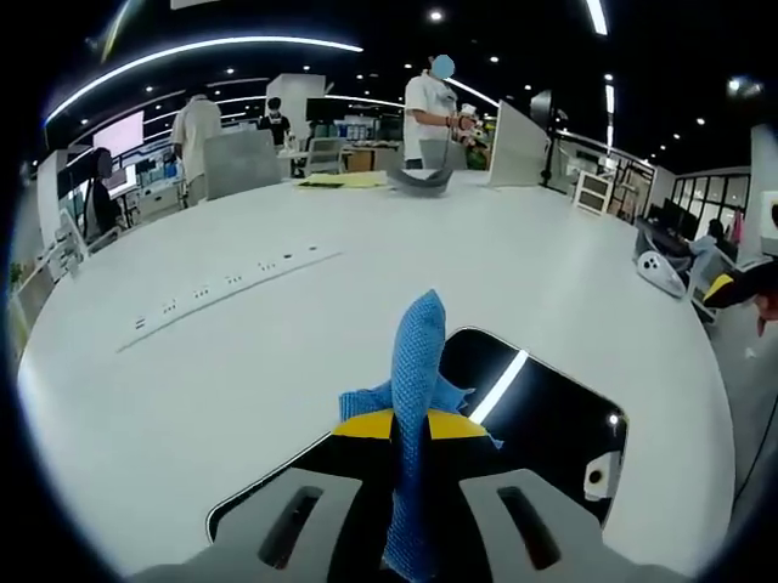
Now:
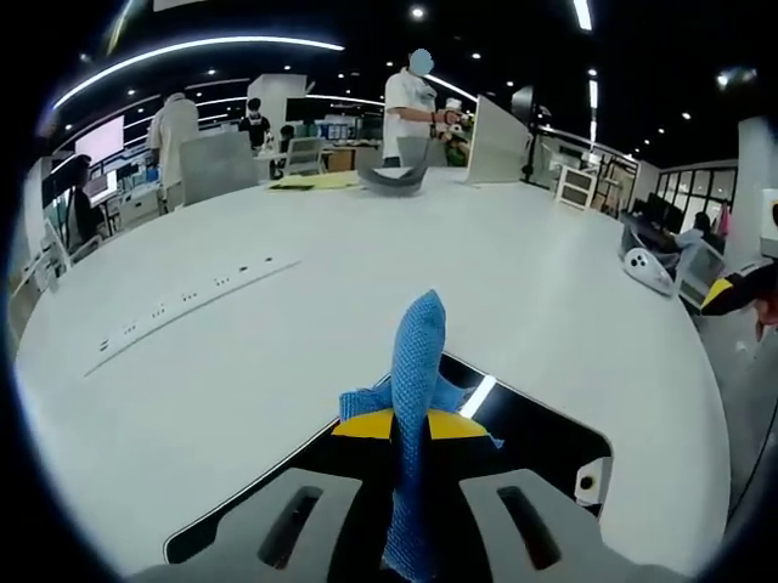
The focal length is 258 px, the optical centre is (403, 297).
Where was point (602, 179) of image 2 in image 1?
[618, 184]
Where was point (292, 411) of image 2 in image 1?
[351, 377]
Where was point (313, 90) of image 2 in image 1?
[332, 90]
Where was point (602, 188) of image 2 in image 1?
[618, 194]
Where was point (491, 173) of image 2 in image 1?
[512, 176]
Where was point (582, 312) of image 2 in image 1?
[598, 306]
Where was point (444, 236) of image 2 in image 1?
[472, 234]
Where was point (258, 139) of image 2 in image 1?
[278, 137]
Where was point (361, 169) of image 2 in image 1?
[390, 169]
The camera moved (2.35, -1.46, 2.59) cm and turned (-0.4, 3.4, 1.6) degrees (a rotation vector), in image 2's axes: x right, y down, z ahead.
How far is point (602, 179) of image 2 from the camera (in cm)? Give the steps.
Same point in image 1: (618, 184)
Lens distortion: too large to triangulate
Estimated depth: about 370.9 cm
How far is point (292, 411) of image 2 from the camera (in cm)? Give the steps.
Same point in image 1: (351, 377)
Lens distortion: too large to triangulate
Estimated depth: about 12.9 cm
